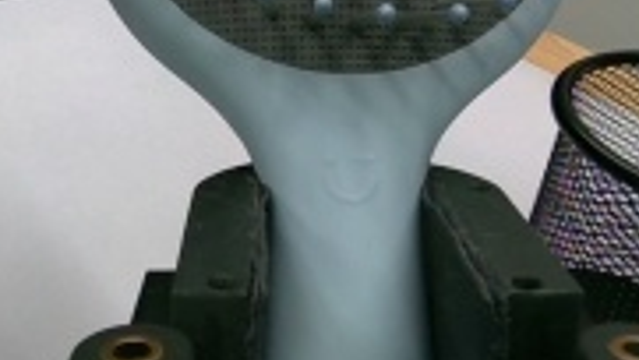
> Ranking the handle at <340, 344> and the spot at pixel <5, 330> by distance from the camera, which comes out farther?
spot at pixel <5, 330>
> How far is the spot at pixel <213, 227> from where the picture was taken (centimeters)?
8.1
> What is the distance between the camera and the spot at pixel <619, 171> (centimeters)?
20.0
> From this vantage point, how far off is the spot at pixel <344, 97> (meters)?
0.087
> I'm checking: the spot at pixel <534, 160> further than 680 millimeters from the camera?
No
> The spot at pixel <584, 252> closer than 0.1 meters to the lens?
No
